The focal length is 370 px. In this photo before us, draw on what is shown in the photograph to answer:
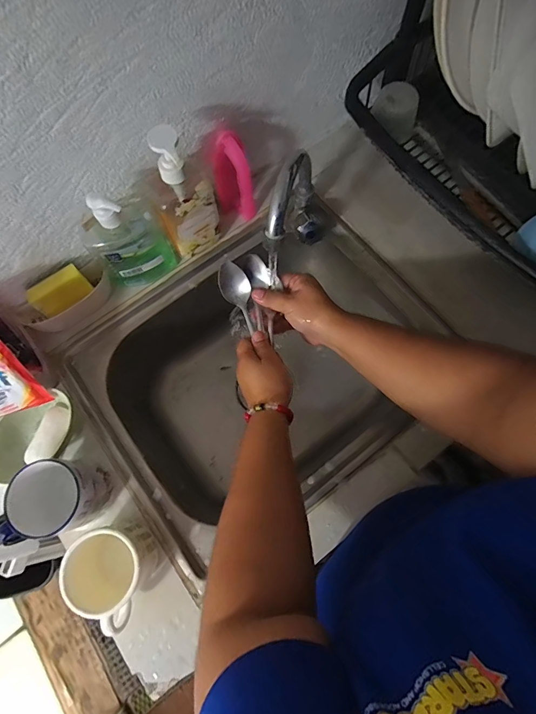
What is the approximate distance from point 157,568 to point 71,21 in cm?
57.5

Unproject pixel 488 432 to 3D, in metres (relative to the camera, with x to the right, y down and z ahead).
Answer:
(0.210, 0.072, 0.352)

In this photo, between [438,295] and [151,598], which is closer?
[151,598]

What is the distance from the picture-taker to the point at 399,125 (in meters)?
0.524

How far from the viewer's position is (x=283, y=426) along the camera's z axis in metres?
0.421

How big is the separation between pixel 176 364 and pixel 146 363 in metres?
0.059

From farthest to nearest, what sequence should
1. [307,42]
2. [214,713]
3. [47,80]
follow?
1. [307,42]
2. [47,80]
3. [214,713]

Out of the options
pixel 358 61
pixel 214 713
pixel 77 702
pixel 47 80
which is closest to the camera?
pixel 214 713

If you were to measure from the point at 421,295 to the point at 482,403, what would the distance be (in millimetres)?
248

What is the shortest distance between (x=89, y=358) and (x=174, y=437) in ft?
0.698

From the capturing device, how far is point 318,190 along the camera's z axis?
63.7 cm

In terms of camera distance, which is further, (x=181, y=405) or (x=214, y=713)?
(x=181, y=405)

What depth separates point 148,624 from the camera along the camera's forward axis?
44.8cm

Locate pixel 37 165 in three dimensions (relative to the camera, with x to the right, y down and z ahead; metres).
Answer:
(-0.248, -0.206, 0.397)

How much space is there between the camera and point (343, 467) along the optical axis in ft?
1.644

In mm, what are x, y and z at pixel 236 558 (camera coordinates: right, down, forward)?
(-27, 171, 314)

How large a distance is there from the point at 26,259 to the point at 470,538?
0.560 m

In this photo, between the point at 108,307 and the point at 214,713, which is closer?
the point at 214,713

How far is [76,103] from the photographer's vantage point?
14.74 inches

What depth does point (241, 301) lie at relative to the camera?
1.637ft

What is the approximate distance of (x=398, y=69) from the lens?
542mm

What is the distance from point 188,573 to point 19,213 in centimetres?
47.7

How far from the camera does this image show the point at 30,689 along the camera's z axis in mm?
1353
